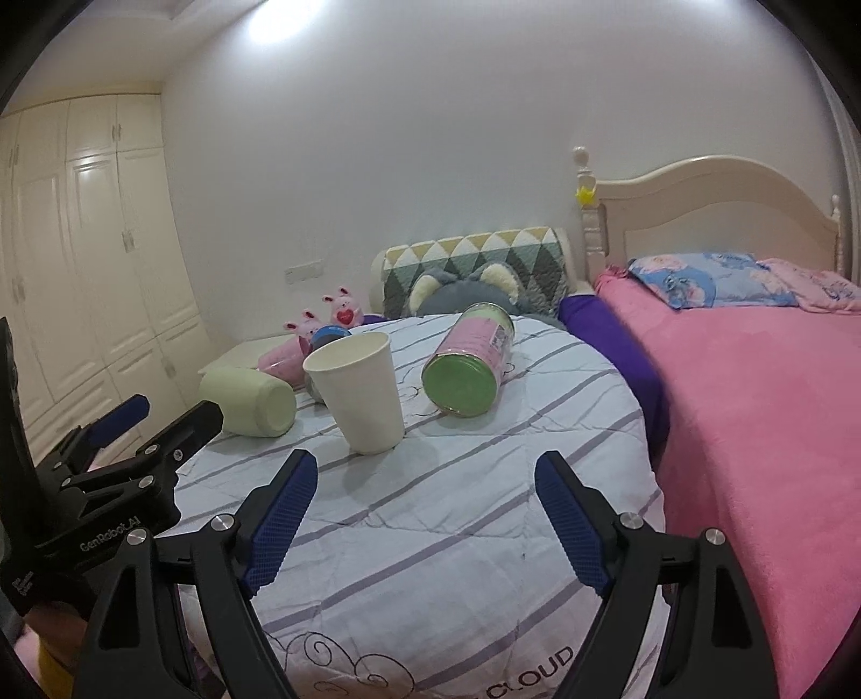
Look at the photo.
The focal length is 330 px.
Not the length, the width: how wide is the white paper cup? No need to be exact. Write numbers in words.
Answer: fifty-seven millimetres
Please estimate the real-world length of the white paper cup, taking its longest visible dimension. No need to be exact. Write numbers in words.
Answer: one hundred two millimetres
